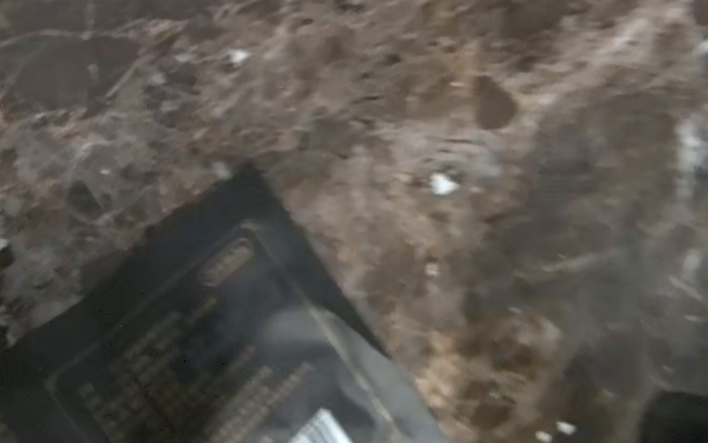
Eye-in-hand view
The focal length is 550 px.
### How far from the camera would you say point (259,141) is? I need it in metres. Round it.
I'd say 0.15 m.

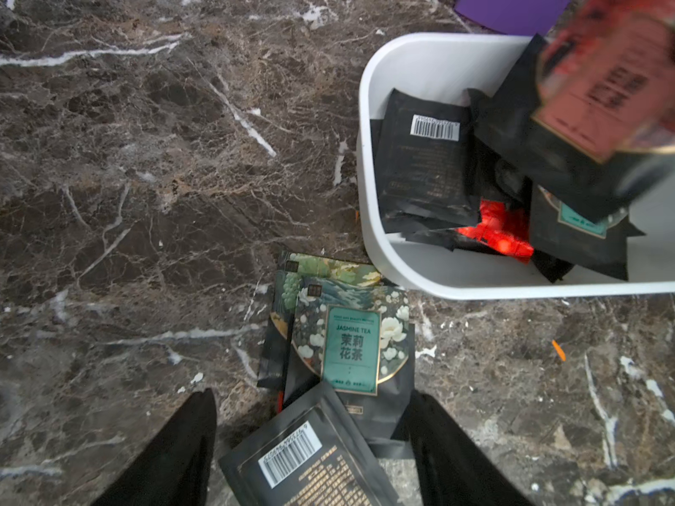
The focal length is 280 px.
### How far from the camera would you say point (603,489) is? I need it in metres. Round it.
I'd say 0.21 m.

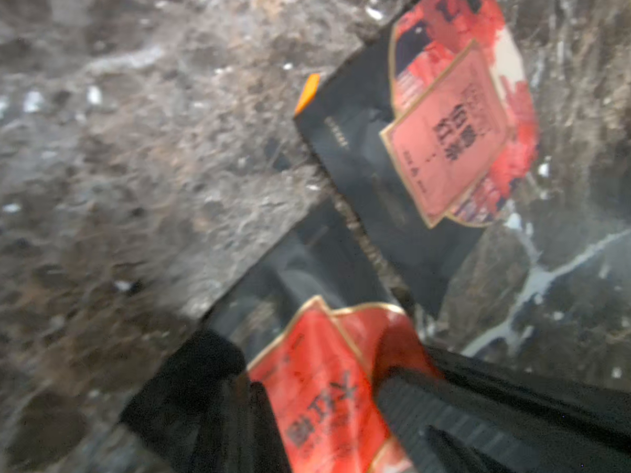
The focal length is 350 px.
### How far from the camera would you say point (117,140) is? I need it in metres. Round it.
I'd say 0.07 m.

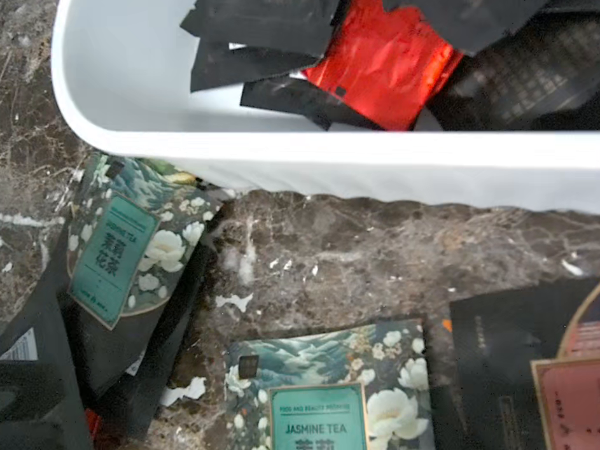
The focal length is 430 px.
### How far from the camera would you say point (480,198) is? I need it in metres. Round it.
I'd say 0.13 m.

